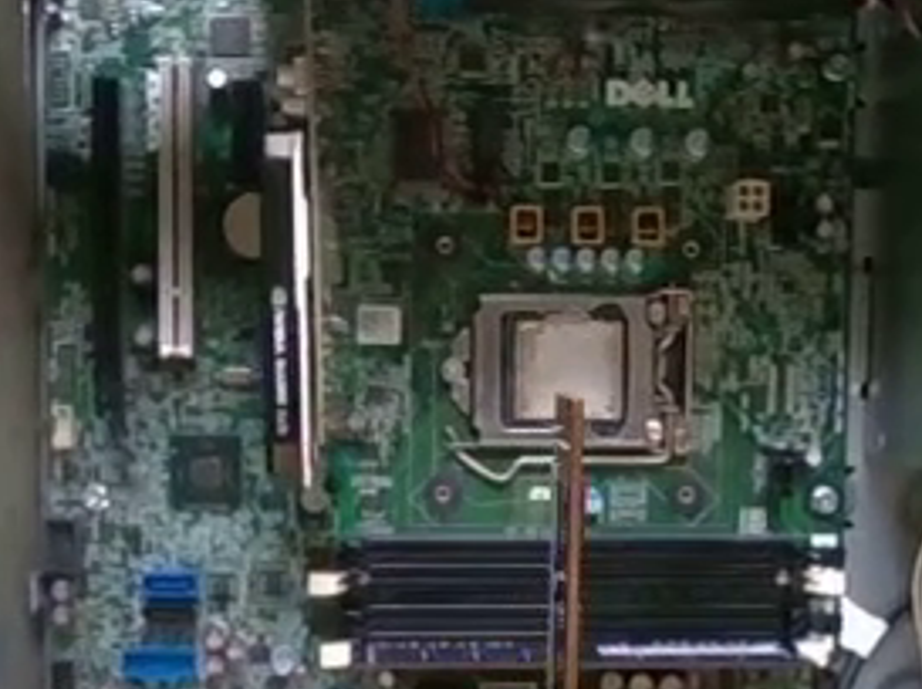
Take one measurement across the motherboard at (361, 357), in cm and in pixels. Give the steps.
Real size: about 24.2 cm
Edge pixels: (49, 352), (846, 365)
Apparent size = sqrt((846 - 49)^2 + (365 - 352)^2) = 797 px
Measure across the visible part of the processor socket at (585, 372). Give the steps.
Real size: about 7.2 cm
Edge pixels: (450, 369), (687, 375)
Apparent size = sqrt((687 - 450)^2 + (375 - 369)^2) = 237 px
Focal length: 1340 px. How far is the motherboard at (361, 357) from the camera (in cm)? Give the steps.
Distance = focal length * real size / apparent size = 1340 * 24.2 / 797 = 40.7 cm
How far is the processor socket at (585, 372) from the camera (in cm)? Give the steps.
Distance = focal length * real size / apparent size = 1340 * 7.2 / 237 = 40.7 cm
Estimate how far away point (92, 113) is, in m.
0.387
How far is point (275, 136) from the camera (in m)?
0.338
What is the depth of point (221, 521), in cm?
40.6
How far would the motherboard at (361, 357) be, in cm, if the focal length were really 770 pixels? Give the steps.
Distance = focal length * real size / apparent size = 770 * 24.2 / 797 = 23.4 cm
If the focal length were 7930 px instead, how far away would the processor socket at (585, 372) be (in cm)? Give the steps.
Distance = focal length * real size / apparent size = 7930 * 7.2 / 237 = 240.9 cm
